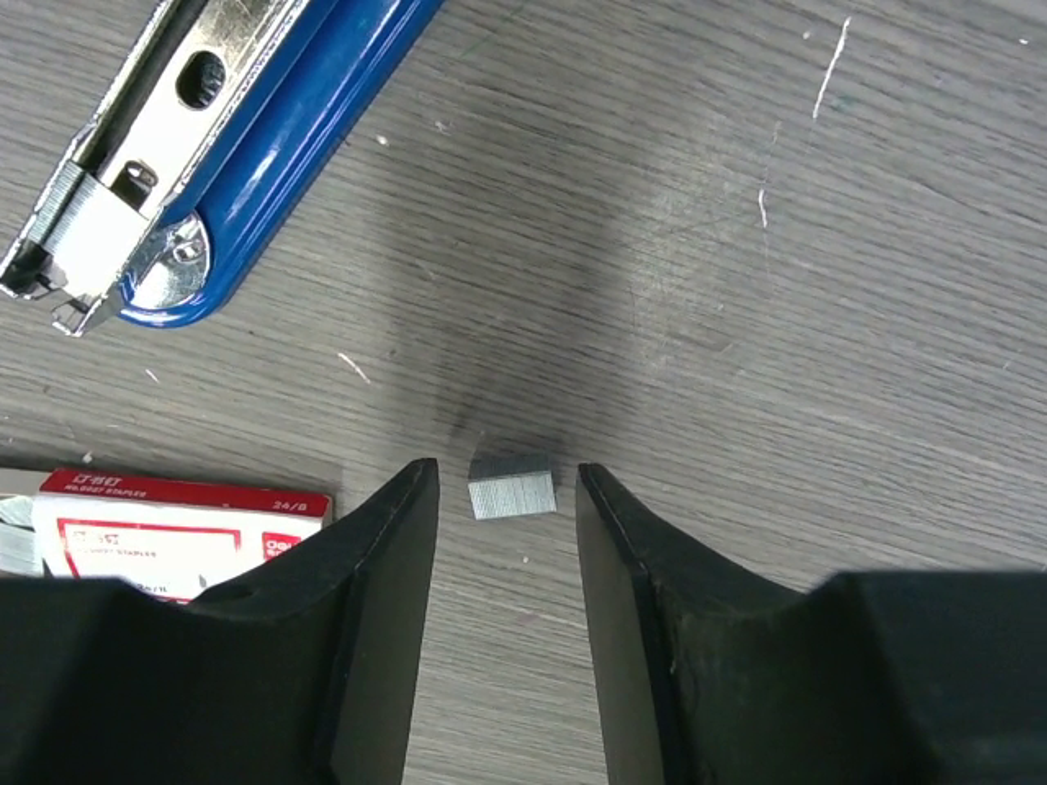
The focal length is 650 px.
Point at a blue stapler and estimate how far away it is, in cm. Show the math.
Pixel: (234, 97)
Opposite edges: (120, 72), (298, 200)
Span in the image = √((298 - 120)² + (200 - 72)²) = 219 px
Actual span ≈ 3.6 cm
Depth = focal length × actual span / span in the image = 650 × 3.6 / 219 = 10.7 cm
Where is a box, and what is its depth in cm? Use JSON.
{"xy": [172, 538], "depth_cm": 15.8}
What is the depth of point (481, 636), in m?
0.191
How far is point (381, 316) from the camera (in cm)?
14.4
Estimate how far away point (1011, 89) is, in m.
0.120
